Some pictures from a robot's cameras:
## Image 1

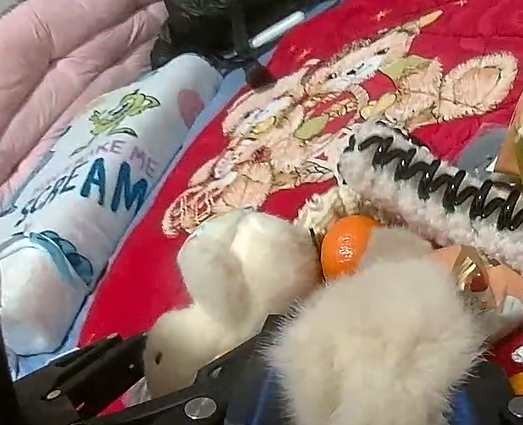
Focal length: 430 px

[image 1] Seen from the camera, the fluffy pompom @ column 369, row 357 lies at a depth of 86 millimeters.
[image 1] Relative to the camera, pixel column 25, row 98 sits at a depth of 857 millimeters.
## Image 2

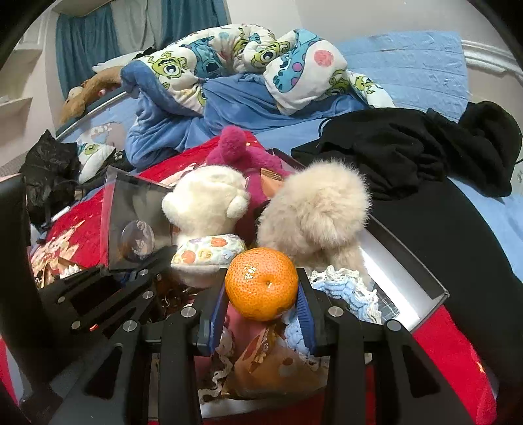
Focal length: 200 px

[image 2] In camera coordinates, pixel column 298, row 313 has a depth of 91 millimeters.
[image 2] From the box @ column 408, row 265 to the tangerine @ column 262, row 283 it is 100 millimeters.
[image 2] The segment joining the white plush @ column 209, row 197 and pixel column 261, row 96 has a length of 767 millimeters.
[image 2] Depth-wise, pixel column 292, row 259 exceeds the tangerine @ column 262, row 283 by 28 millimeters.
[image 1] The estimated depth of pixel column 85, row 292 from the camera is 462 millimeters.
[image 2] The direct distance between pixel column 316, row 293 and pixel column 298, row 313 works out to 13 millimeters.
